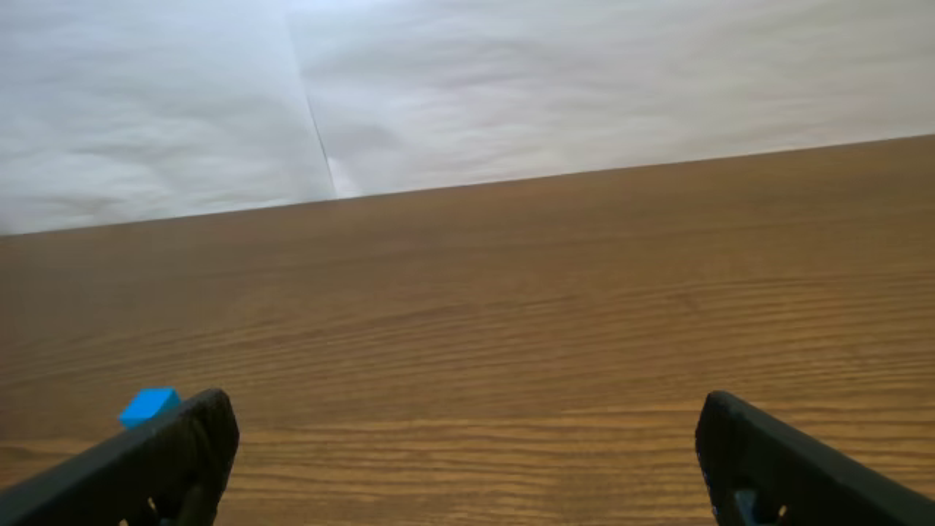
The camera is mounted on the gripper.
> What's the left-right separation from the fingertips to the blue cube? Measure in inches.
left: 8.7 inches
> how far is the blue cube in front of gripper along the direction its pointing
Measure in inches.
6.8 inches
